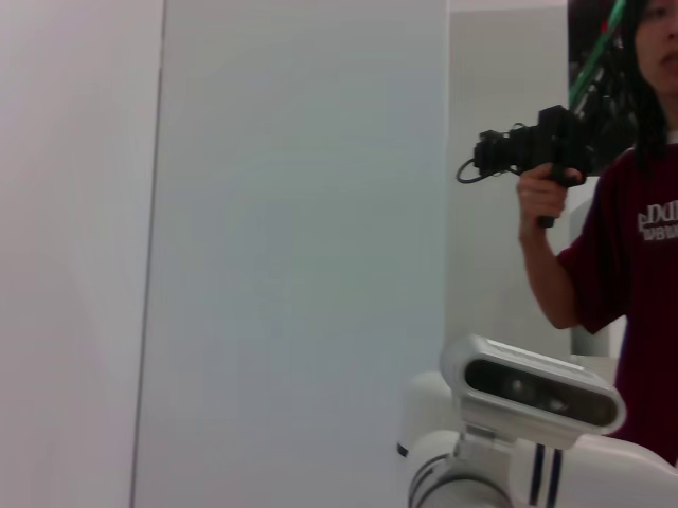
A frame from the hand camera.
> Distance of the spot at [535, 211] relative to the person @ [625, 202]?
The person @ [625, 202] and the spot at [535, 211] are 19.1 centimeters apart.
> Distance from camera: which is greater, the person @ [625, 202] or the spot at [474, 86]?
Comparing the spot at [474, 86] and the person @ [625, 202], the more distant object is the spot at [474, 86].
> How far away from the viewer does the spot at [599, 308] sit?
The distance from the camera to the spot at [599, 308] comes out to 110.2 centimeters.
> Quick one: the spot at [282, 109] or the spot at [582, 253], which is farther out from the camera?
Between the spot at [582, 253] and the spot at [282, 109], the greater distance from the camera belongs to the spot at [582, 253].
